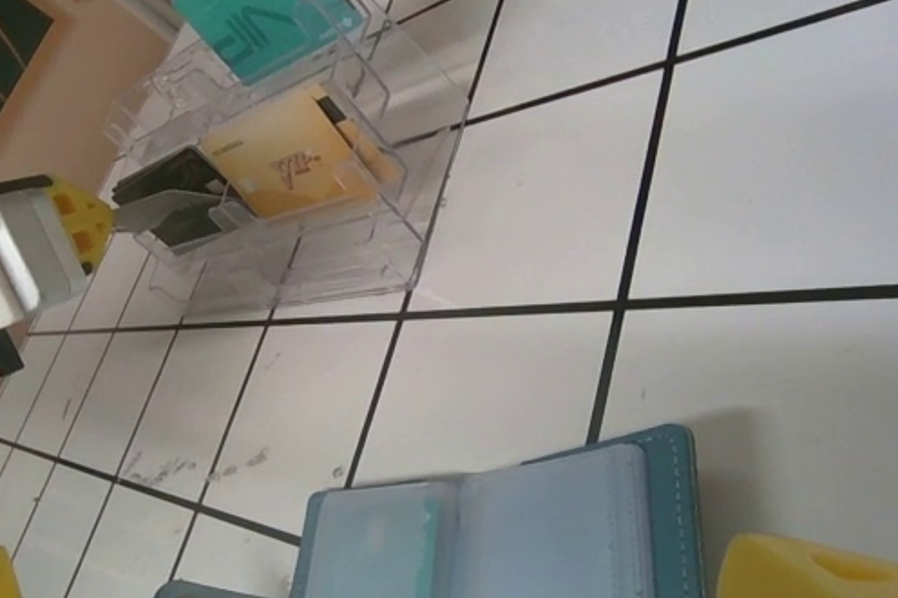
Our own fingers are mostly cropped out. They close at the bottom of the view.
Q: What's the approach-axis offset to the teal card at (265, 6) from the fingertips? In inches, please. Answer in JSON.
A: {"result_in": 10.5}
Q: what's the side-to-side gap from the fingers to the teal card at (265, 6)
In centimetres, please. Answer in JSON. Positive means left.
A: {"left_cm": 4.0}
